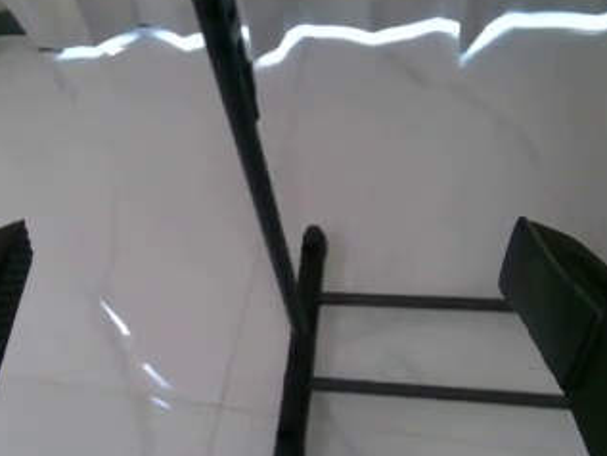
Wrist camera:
Distance of the point at (540, 58) relative to the point at (420, 66), in centimeters? A rough figure will do.
22 cm.
the point at (4, 43) further from lens than the point at (540, 58)
Yes.
Estimate, in the real 3D scene, the distance from the point at (385, 234) to the point at (4, 43). (Unit: centimeters) A rough figure will do.
112 cm.
When you look at this picture and think about how far things are from the camera, which would you say is nearer, the point at (420, 66) or the point at (385, 234)?
The point at (385, 234).
How far do you reckon the point at (533, 127) is from the point at (228, 213), in centimeters? A rough figure will do.
56 cm.
In this image, is the point at (533, 127) over 70 cm away from the camera?
Yes.
What is the depth value of the point at (416, 83), in centimeters? A rough figure will do.
127 cm.
Depth estimate for the point at (228, 213), please. (Unit: centimeters) A rough figure will do.
113 cm.
